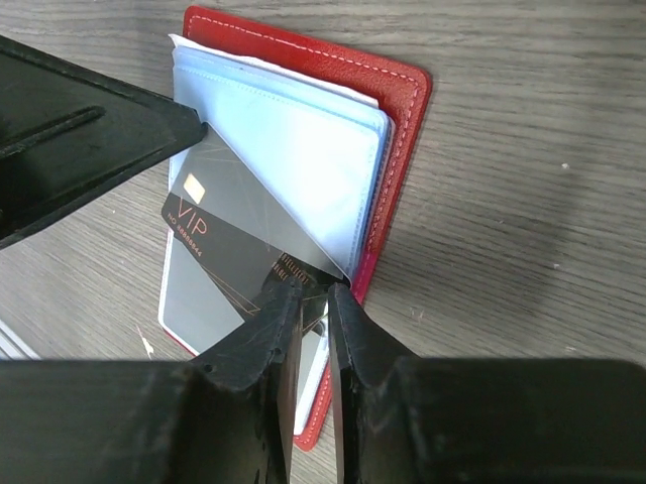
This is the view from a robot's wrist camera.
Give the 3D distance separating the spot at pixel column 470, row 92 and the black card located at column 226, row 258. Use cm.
Approximately 11.3 cm.
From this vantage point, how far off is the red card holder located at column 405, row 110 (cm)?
It's roughly 12.6 cm from the lens.
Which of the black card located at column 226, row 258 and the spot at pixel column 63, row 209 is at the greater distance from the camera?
That would be the black card located at column 226, row 258.
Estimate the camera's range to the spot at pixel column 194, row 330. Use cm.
Roughly 20.9 cm.
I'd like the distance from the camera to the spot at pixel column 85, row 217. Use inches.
Estimated at 10.6 in.
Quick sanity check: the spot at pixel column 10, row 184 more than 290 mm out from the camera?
nope
